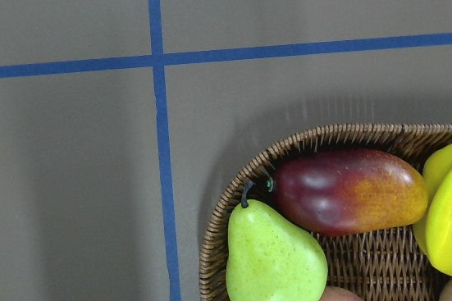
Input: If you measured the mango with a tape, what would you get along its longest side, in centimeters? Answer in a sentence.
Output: I'd guess 10.9cm.
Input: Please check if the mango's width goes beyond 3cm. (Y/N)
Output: Y
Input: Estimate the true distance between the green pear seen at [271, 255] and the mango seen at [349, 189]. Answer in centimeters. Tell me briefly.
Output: Close to 7.1cm.
